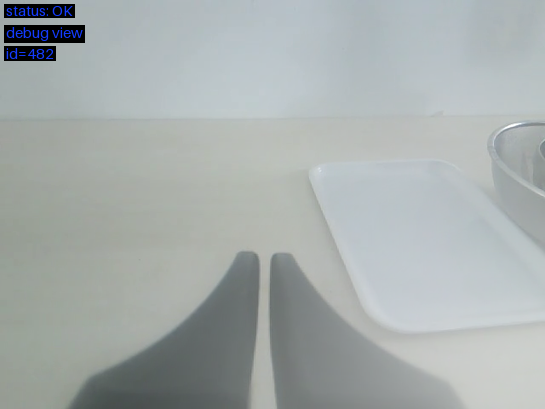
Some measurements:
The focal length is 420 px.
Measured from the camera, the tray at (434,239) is 16.6 inches away.
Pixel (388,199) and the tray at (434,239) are 3.0 inches apart.
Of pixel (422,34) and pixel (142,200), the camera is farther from pixel (422,34).
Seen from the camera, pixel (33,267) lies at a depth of 14.6 inches.
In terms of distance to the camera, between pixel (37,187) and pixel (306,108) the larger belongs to pixel (306,108).
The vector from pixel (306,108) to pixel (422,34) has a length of 8.0 inches.
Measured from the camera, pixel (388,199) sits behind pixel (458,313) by 5.5 inches.
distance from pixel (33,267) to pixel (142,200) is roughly 5.0 inches
